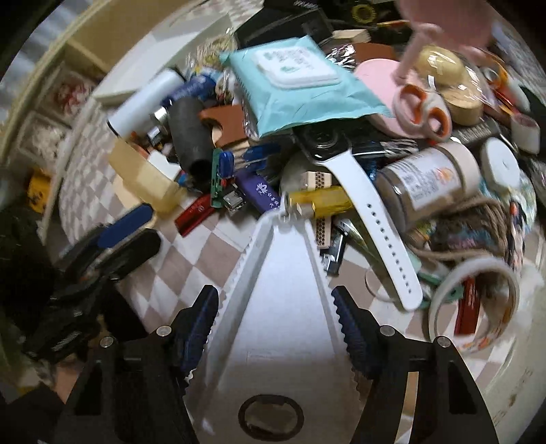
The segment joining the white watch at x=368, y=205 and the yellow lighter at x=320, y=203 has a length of 1.4 in.
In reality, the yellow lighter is 0.8 in wide.
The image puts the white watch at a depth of 5.6 in.
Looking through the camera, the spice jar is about 4.3 in away.
